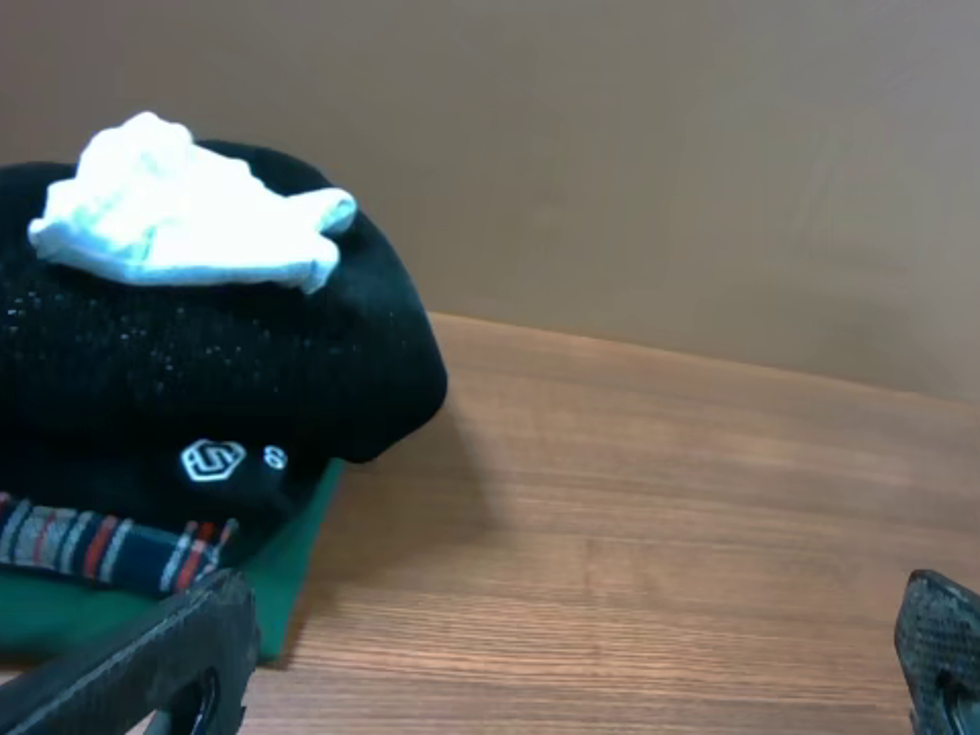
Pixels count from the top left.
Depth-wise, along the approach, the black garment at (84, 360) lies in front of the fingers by 5.8 in.
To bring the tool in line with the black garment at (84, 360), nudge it left.
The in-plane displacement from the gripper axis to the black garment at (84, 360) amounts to 7.2 in left and 1.2 in down.
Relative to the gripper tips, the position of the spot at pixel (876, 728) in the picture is lower.
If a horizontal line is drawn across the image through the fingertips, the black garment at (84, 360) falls above it.
